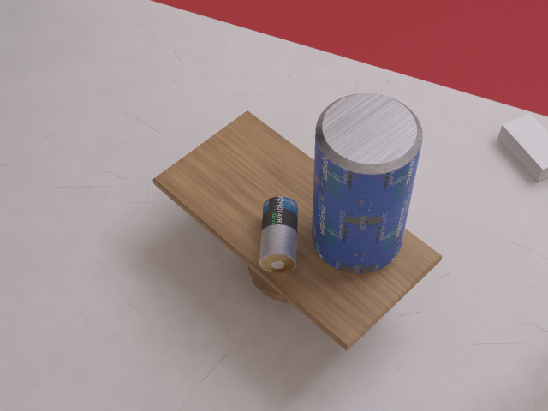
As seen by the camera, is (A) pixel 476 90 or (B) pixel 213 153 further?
(A) pixel 476 90

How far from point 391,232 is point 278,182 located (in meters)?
0.120

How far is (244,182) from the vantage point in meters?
0.625

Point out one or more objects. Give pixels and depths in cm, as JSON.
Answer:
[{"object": "battery", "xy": [279, 235], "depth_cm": 56.4}]

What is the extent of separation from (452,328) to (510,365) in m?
0.051

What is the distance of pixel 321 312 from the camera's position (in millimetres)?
557

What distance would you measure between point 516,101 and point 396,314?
1373 mm

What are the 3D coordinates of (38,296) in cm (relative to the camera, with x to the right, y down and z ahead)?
(-19.1, 7.4, 65.1)

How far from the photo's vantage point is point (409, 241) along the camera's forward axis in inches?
23.22

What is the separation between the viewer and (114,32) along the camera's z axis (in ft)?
2.741

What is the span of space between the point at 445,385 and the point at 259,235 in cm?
17.8

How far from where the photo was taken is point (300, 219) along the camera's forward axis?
603 millimetres

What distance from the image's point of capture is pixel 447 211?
69.4cm

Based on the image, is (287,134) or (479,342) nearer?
(479,342)

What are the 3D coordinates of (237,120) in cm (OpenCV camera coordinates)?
(-3.0, -7.0, 66.3)

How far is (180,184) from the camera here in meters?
0.625

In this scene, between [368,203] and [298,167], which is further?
[298,167]

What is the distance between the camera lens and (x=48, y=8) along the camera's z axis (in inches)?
33.85
